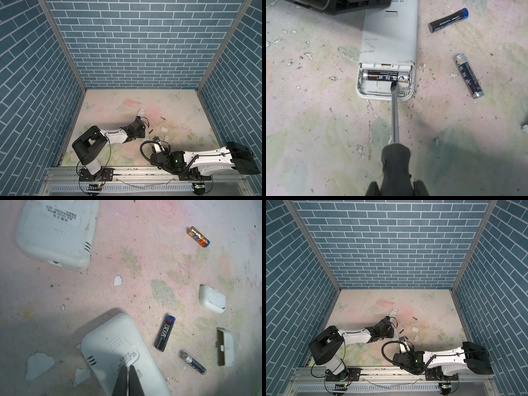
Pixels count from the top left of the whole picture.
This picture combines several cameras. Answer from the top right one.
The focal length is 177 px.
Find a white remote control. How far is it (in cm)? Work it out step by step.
Pixel: (390, 34)
Endpoints: (362, 35), (416, 38)
Span in the image = √((416 − 362)² + (38 − 35)²) = 54 px
Real span ≈ 5.4 cm
Distance = focal length × real span ÷ span in the image = 177 × 5.4 ÷ 54 = 17.7 cm
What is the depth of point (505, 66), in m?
0.175
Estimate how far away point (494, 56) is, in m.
0.179
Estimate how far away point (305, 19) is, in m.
0.200
